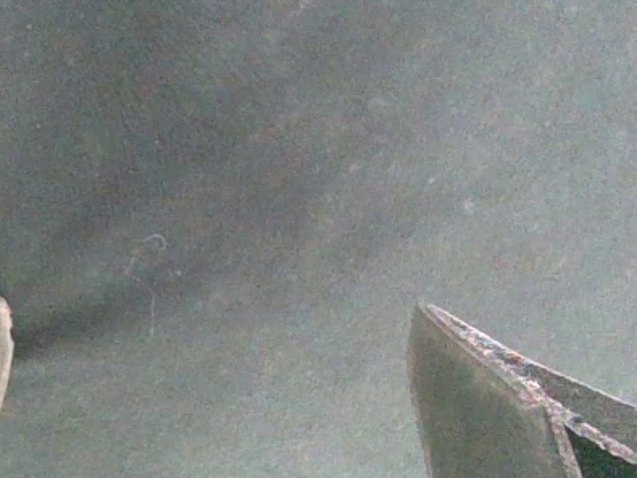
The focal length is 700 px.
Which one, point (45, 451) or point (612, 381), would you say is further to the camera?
point (612, 381)

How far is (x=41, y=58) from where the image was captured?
126 mm

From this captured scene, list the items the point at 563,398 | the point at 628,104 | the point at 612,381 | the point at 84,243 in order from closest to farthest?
the point at 563,398
the point at 84,243
the point at 628,104
the point at 612,381

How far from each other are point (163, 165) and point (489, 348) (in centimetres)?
7.6

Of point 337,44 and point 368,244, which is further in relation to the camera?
point 368,244

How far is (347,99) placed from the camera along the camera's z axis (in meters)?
0.168

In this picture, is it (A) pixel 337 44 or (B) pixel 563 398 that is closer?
(B) pixel 563 398

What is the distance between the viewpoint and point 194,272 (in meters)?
0.164

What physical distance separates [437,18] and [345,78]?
28 mm

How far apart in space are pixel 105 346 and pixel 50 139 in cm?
5.2

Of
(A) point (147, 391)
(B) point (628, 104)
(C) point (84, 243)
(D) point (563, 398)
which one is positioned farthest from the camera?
(B) point (628, 104)

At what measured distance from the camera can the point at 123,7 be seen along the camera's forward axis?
0.130 m

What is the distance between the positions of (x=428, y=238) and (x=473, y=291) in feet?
0.097

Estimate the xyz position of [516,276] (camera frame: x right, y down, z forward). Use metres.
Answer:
(0.060, 0.012, 0.228)

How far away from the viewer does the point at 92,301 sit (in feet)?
0.499

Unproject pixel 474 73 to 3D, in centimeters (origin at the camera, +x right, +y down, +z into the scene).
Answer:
(3.9, -4.2, 18.6)

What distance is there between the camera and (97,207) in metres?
0.144

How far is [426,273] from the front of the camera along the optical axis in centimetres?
20.7

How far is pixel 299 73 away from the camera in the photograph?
0.158 metres

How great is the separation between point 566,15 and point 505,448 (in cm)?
13.1

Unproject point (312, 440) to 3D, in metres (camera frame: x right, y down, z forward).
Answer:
(-0.003, 0.060, 0.211)

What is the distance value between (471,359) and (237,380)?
0.083 m

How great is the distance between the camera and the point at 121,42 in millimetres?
133
